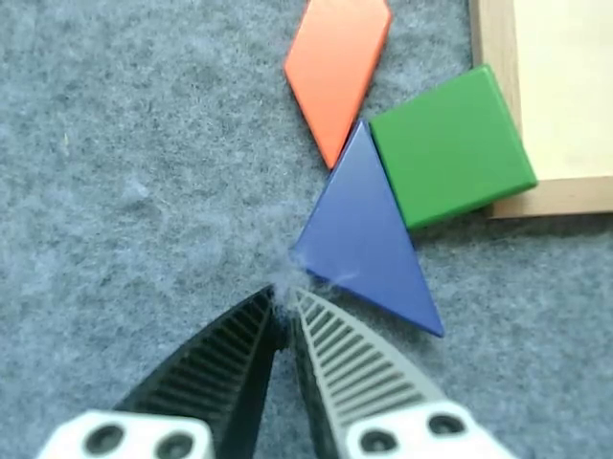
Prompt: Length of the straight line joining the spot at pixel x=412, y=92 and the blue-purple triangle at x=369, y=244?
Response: Approx. 2.0 in

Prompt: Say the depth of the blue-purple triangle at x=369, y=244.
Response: Approx. 4.7 in

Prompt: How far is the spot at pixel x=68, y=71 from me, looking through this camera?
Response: Approx. 5.6 in

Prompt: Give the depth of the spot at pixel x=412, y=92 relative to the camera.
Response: Approx. 5.2 in

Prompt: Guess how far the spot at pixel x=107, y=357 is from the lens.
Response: Approx. 5.3 in

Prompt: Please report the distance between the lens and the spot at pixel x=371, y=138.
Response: Approx. 4.9 in

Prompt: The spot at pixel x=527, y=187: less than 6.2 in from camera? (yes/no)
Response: Yes

